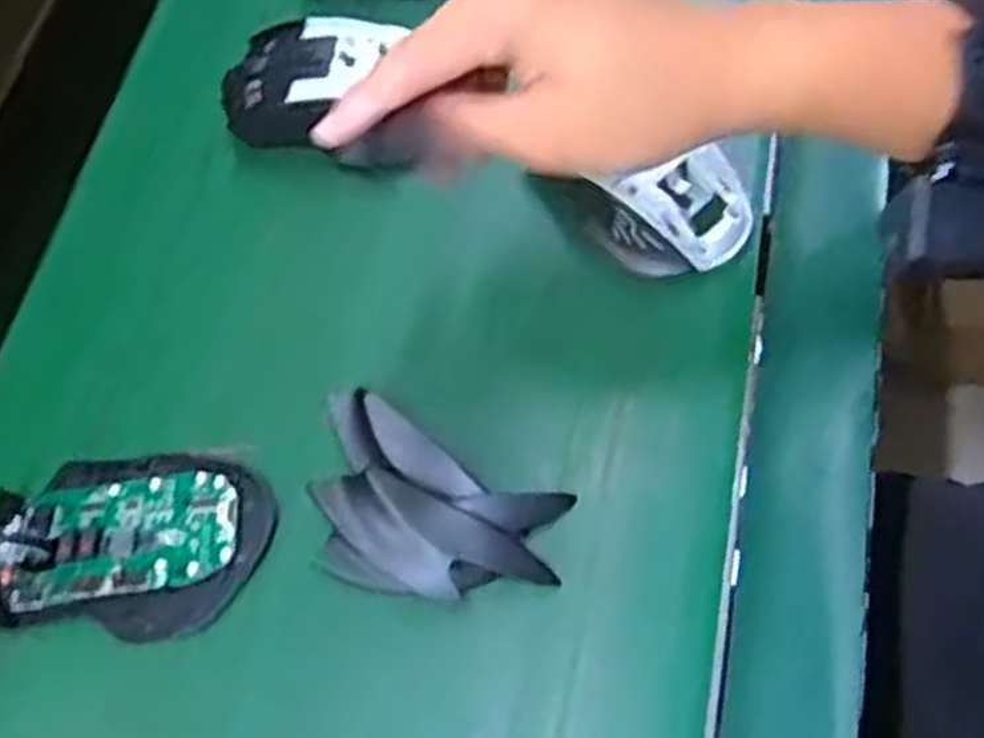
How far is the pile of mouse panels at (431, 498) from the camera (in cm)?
41.2
